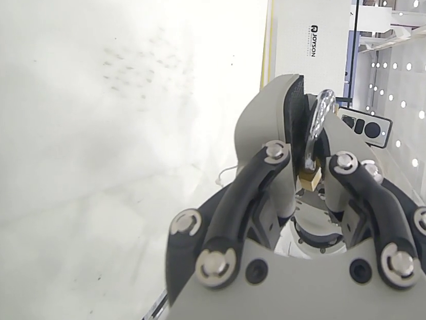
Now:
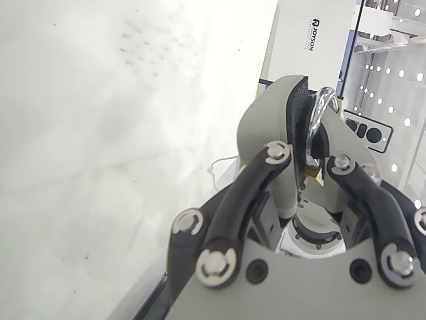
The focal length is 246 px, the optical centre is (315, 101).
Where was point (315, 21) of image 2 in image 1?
[313, 27]
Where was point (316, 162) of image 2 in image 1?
moved
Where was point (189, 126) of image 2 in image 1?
[187, 143]
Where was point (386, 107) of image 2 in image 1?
[398, 102]
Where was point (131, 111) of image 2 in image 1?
[122, 134]
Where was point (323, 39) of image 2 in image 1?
[324, 43]
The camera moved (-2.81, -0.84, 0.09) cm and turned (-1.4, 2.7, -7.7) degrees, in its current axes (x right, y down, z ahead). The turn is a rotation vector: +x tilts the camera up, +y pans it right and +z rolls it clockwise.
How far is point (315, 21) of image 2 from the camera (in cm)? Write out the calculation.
Match in image 1: (313, 27)
Lens distortion: small
Without the rotation = (313, 27) rotated by (1.4, -2.7, 7.7) degrees = (312, 20)
Disparity in x = 312 - 315 = -3 px, too small to triangulate
Estimated depth ≈ 285.8 cm
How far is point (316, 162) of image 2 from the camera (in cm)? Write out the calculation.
Match in image 1: it moved, so can't triangulate
Estimated depth ≈ 12.2 cm
